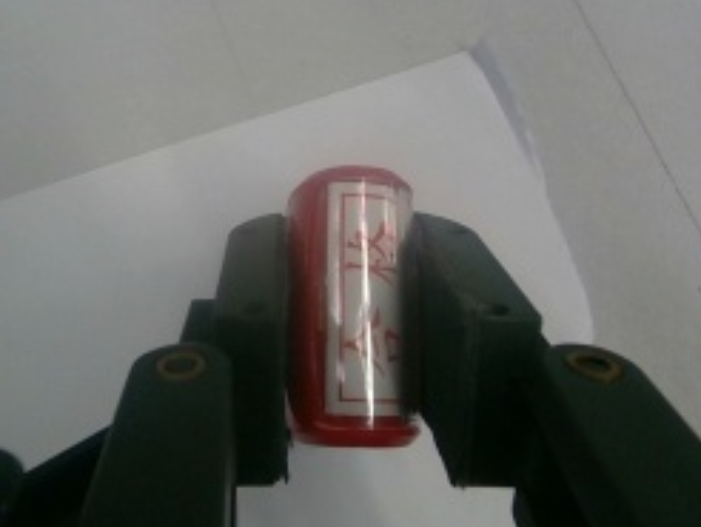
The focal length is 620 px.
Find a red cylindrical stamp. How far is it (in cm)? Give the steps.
Position in the image: (349, 203)
Endpoints: (346, 166), (354, 445)
Apparent size = sqrt((354 - 346)**2 + (445 - 166)**2) = 279 px
Physical size ~ 4.2 cm
Distance = focal length * physical size / apparent size = 620 * 4.2 / 279 = 9.3 cm
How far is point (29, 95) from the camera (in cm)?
14.9
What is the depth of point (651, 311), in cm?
14.5
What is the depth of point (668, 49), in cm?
16.3
